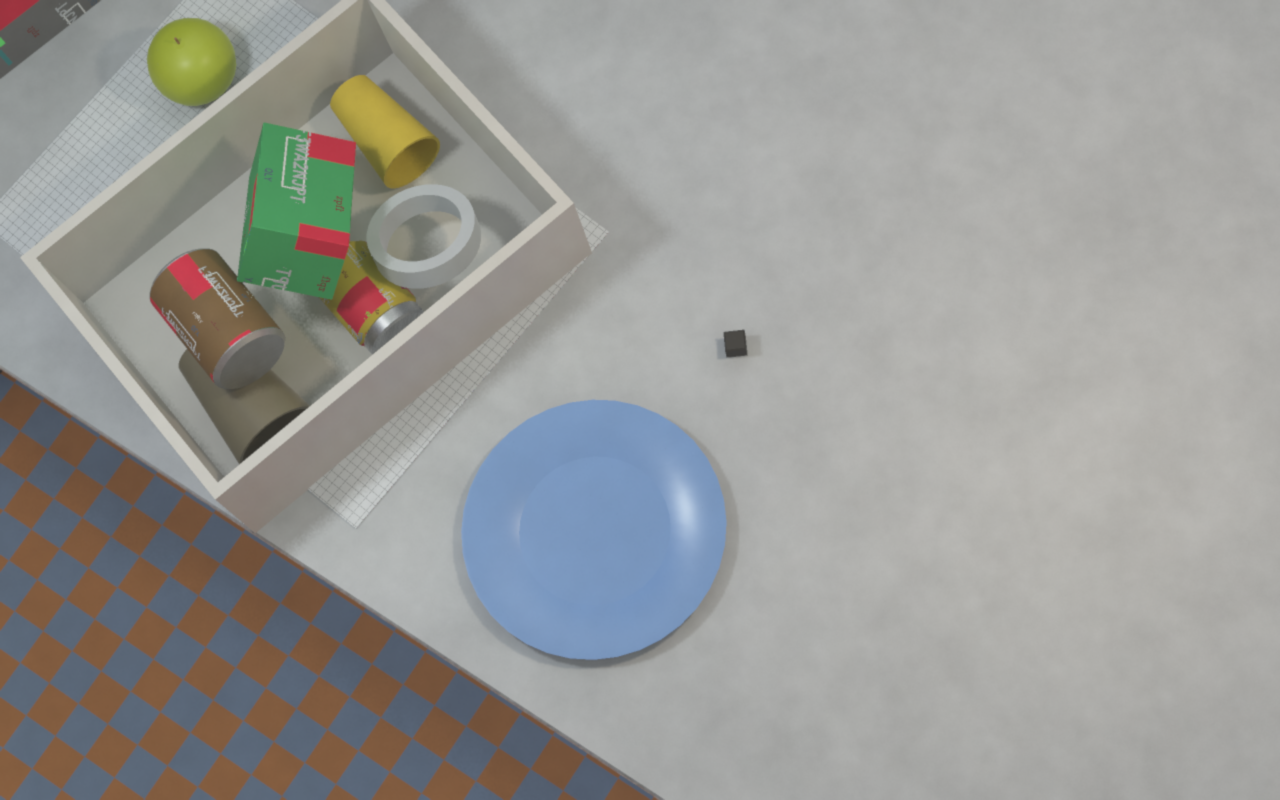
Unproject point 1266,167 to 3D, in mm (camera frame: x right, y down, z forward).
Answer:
(565, -210, 1922)

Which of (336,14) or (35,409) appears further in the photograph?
(35,409)

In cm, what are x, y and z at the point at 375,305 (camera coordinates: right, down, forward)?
(-23.6, -8.4, 190.5)

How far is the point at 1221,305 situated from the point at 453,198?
2.269ft

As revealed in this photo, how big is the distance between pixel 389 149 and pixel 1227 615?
2.787 ft

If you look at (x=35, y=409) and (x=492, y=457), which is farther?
(x=35, y=409)

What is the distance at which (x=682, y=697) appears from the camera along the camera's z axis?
1.838m

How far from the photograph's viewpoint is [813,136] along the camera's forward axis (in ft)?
6.502

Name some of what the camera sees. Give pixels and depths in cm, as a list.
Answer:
- box [297, 211]: 184.5 cm

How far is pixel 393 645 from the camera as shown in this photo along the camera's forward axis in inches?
102.92

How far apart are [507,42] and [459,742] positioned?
92.3 centimetres

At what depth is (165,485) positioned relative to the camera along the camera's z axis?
106.73 inches

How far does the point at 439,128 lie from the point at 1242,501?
81.1cm

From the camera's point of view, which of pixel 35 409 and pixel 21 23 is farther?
pixel 35 409

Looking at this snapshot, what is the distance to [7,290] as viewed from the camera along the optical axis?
6.656ft

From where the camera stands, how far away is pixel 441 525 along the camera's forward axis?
1.910 m

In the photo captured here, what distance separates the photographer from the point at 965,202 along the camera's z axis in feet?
6.382

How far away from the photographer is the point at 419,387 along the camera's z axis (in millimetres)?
1932
